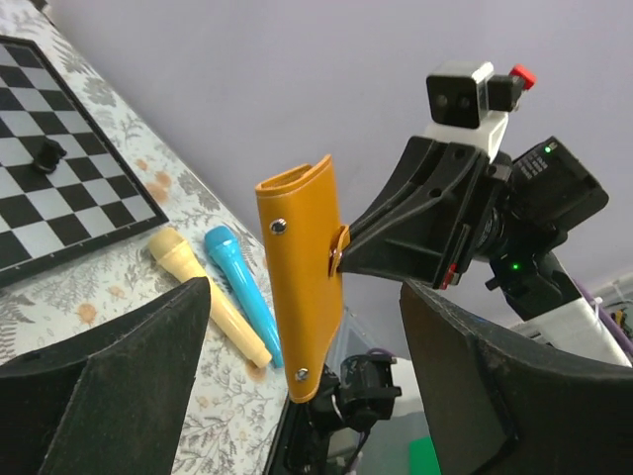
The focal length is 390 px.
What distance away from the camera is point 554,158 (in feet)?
0.93

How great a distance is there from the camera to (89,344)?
8.1cm

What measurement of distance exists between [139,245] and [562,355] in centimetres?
51.9

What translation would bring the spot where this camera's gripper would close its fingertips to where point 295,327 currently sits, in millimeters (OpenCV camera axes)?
(-5, 23, 34)

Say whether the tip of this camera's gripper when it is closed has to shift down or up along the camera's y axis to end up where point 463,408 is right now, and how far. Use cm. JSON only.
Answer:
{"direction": "down", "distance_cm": 2.2}

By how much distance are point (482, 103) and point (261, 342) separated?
0.42 m

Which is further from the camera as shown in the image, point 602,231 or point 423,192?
point 602,231

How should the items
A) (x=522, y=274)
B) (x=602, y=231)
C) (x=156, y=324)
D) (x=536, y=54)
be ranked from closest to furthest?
(x=156, y=324)
(x=522, y=274)
(x=536, y=54)
(x=602, y=231)

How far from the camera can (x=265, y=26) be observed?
0.62 meters

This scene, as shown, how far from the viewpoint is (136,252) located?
506 mm

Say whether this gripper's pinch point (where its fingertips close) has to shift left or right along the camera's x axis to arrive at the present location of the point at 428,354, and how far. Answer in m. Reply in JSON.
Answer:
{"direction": "right", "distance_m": 0.038}

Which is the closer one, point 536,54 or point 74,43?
point 536,54

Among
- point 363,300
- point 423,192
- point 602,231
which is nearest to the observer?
point 423,192

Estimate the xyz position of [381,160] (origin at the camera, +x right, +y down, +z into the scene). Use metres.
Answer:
(0.126, -0.140, 0.677)

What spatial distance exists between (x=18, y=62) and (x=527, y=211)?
0.62 m

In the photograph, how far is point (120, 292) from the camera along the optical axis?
0.46 m

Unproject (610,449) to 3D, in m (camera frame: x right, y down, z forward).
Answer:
(0.041, 0.028, 0.052)

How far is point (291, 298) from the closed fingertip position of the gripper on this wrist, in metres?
0.03

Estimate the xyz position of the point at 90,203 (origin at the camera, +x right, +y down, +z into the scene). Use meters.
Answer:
(-0.265, -0.045, 0.466)

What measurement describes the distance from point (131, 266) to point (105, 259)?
0.03 metres

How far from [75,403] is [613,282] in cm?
84.5

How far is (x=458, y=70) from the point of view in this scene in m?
0.27

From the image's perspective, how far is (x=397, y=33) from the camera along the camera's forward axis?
583 millimetres

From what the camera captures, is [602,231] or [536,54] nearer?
[536,54]

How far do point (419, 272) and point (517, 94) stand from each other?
5.47 inches

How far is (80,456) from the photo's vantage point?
2.73 inches

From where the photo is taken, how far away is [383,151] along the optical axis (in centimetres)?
67.0
